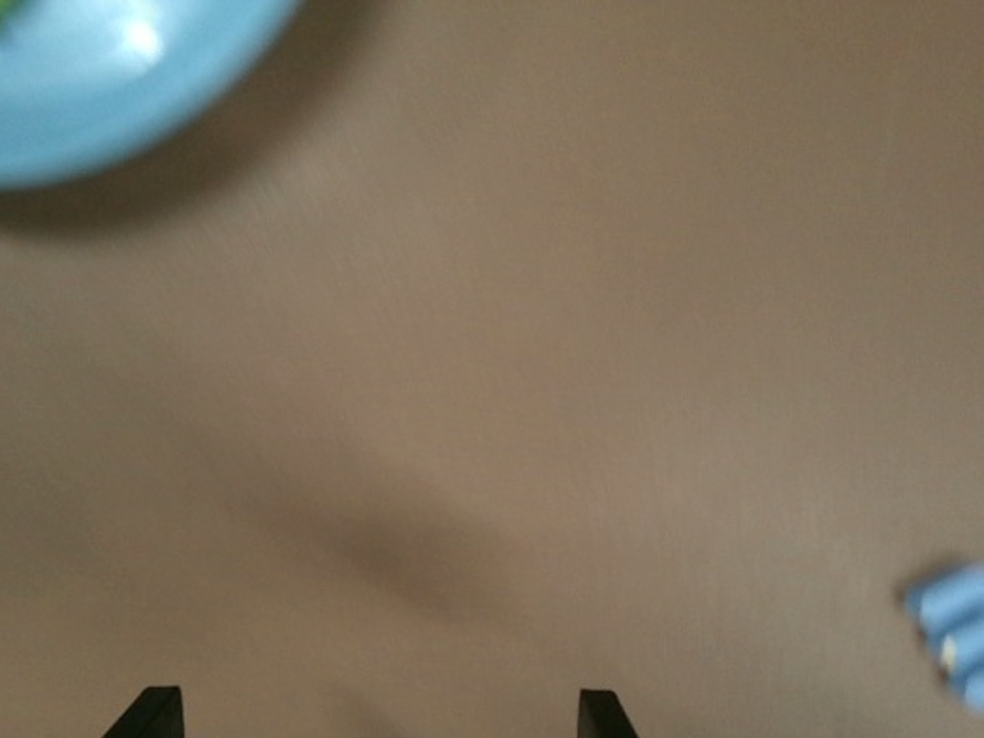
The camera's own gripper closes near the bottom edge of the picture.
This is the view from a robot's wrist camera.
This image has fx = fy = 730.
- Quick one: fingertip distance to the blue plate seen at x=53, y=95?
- 187mm
